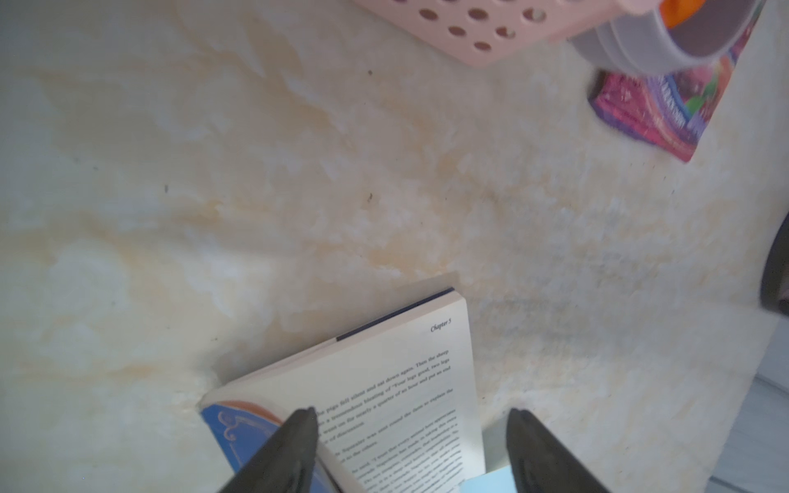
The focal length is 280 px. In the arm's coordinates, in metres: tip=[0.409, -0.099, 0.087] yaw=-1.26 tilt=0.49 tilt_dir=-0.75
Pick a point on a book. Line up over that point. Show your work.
Book: at (384, 381)
Spot straight below the gripper: (345, 316)
Offset right in the image ≈ 0.022 m
Offset up in the image ≈ -0.046 m
Image right, in the arm's axes = (cos(yaw), sin(yaw)) = (cos(-1.26), sin(-1.26)) = (0.306, -0.952)
Image up, in the arm's axes = (-sin(yaw), cos(yaw)) = (0.952, 0.306)
Move = offset right * image right + offset up * image up = 0.022 * (0.306, -0.952) + (-0.046) * (0.952, 0.306) = (-0.037, -0.035) m
Target = tip + move = (0.409, -0.099) + (-0.037, -0.035) = (0.372, -0.134) m
Distance to move = sqrt((-0.037)^2 + (-0.035)^2) = 0.051 m
Lined up to begin with (within 0.02 m)? 0.051 >= 0.02, so no
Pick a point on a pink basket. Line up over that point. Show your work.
Pink basket: at (478, 29)
Spot straight below the gripper: (345, 316)
Offset right in the image ≈ 0.055 m
Offset up in the image ≈ 0.130 m
Image right, in the arm's axes = (cos(yaw), sin(yaw)) = (cos(-1.26), sin(-1.26)) = (0.306, -0.952)
Image up, in the arm's axes = (-sin(yaw), cos(yaw)) = (0.952, 0.306)
Move = offset right * image right + offset up * image up = 0.055 * (0.306, -0.952) + 0.130 * (0.952, 0.306) = (0.141, -0.013) m
Target = tip + move = (0.409, -0.099) + (0.141, -0.013) = (0.550, -0.112) m
Distance to move = sqrt(0.141^2 + (-0.013)^2) = 0.142 m
Lined up to begin with (within 0.02 m)? 0.142 >= 0.02, so no
